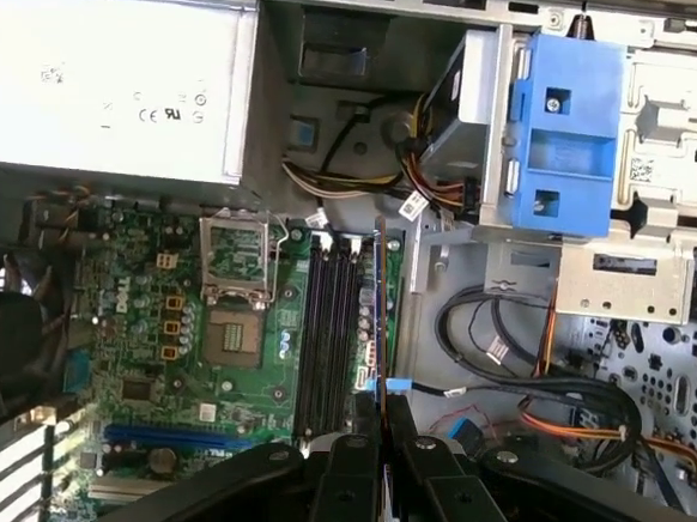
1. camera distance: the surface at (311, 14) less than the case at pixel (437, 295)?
yes
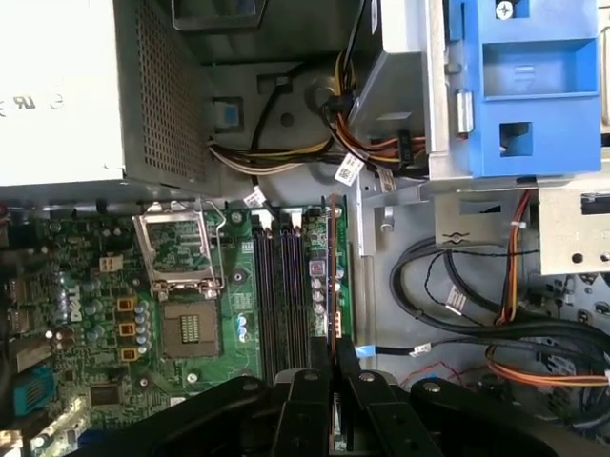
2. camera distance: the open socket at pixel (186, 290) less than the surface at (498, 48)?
no
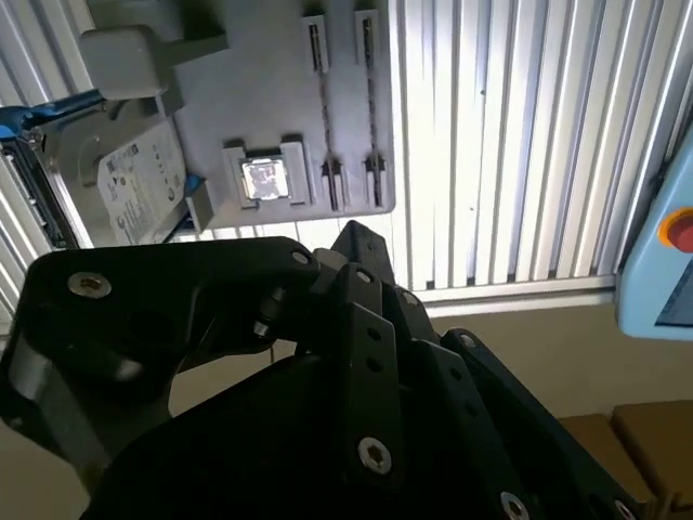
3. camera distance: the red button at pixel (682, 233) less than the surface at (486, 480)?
no
